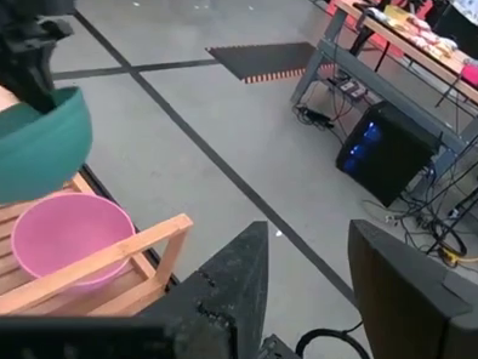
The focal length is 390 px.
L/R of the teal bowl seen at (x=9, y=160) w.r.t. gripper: left
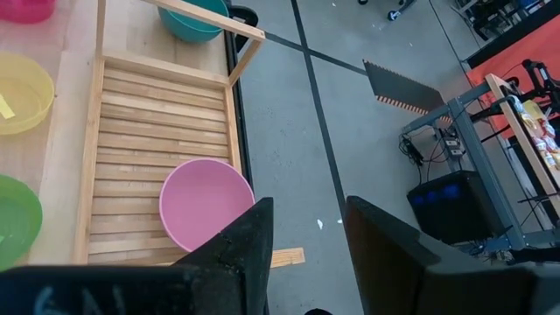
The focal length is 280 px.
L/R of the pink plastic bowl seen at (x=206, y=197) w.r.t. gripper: left
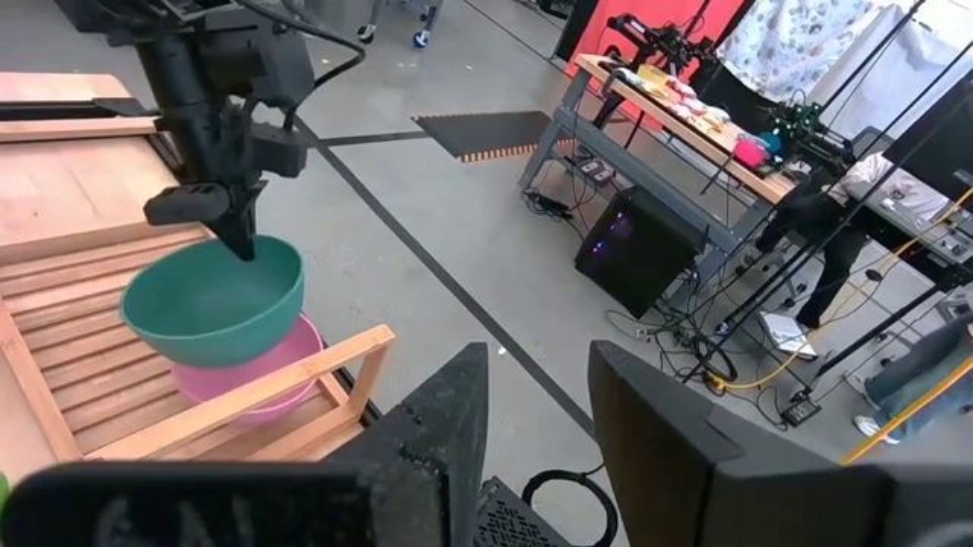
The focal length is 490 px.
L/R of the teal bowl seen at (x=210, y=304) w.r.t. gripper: left
